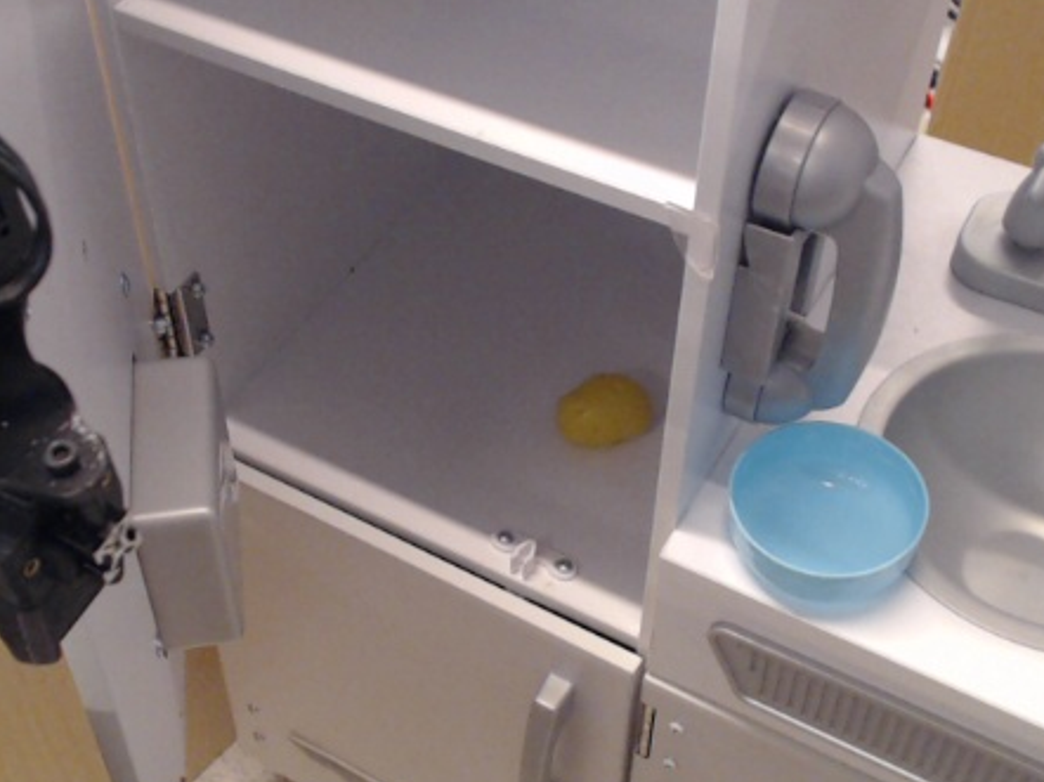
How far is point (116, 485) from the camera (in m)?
0.257
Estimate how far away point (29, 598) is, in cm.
24.5
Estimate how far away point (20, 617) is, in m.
0.252
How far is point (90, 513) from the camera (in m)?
0.234
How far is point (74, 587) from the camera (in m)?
0.276
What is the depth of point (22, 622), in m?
0.254
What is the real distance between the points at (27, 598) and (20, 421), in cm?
3.4
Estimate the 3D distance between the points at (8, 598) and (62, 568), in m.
0.011
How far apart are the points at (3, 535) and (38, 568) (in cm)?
1.1
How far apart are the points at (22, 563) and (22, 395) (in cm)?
2.8
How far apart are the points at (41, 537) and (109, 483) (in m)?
0.018
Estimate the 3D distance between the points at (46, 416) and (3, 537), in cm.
2.2
